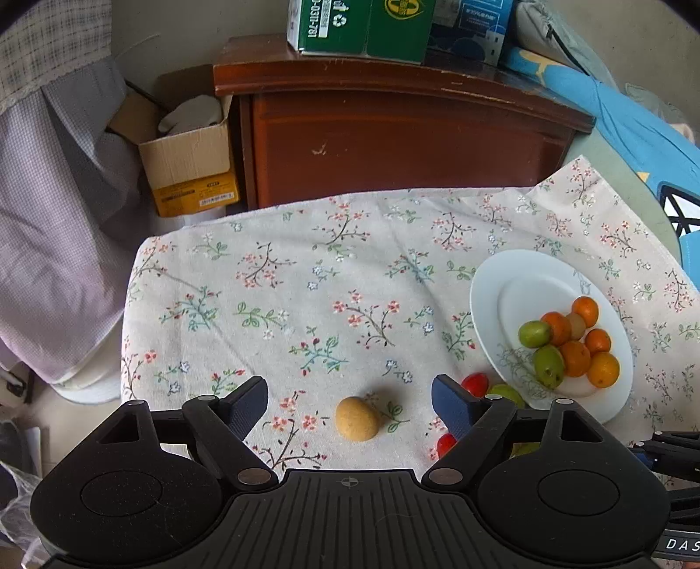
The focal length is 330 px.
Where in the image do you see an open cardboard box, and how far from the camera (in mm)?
(188, 152), 364 mm

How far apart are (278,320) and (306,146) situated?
0.172 metres

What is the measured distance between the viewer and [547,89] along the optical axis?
1.216 ft

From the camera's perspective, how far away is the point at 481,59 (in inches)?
16.37

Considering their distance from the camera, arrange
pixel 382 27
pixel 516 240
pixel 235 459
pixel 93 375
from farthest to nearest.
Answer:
pixel 93 375, pixel 516 240, pixel 382 27, pixel 235 459

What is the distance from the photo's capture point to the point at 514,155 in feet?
1.216

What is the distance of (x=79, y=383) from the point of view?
0.431 metres

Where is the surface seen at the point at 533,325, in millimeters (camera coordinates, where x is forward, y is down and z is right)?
(249, 20, 156)

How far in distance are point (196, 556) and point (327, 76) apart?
30.1cm

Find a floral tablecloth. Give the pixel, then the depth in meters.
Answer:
[306, 306], 0.272 meters

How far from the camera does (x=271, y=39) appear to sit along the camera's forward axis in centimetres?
34.4

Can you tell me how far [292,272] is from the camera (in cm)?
29.4

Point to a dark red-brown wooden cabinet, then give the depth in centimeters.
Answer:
[393, 143], 31.8 centimeters

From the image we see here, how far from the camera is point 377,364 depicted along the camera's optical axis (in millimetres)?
245

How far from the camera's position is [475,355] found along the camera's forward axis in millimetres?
258

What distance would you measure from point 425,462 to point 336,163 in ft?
0.949

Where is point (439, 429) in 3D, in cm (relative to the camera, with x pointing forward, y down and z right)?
(21.6, 9.1, 6.4)

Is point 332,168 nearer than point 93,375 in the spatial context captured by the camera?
Yes

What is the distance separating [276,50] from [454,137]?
21.8 cm

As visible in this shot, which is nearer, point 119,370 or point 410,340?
point 410,340
